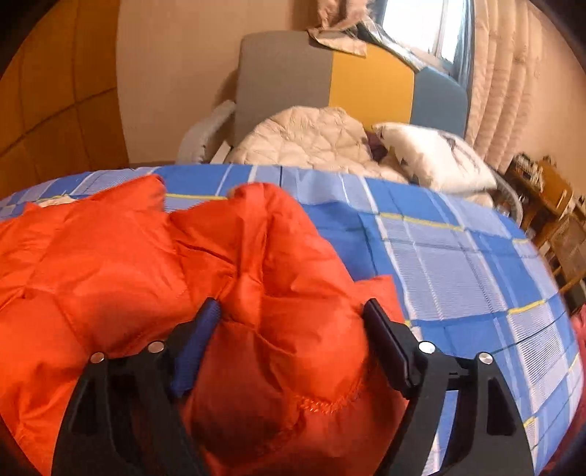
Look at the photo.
the point at [249, 131] or the point at [227, 277] nearer to camera
Answer:
point at [227, 277]
If you stretched a string from the point at [116, 297] straight to the point at [427, 175], how long would it be? I need it in inches. Number only.
Answer:
26.9
Which of the two, the point at [427, 175] or the point at [356, 184], is further from the camera?
Answer:
point at [427, 175]
the point at [116, 297] further from lens than the point at [436, 261]
Answer:
No.
Looking at this photo, what's the depth of the point at [446, 174]? I need it in inches. Number only.
Answer:
20.9
Compute the norm of the vector from the point at [227, 277] to the point at [436, 261]. I need it in inches. Number only.
Answer:
9.3
how far the point at [356, 184] from the point at [446, 174]
I need it in inches. Number only.
Answer:
16.8
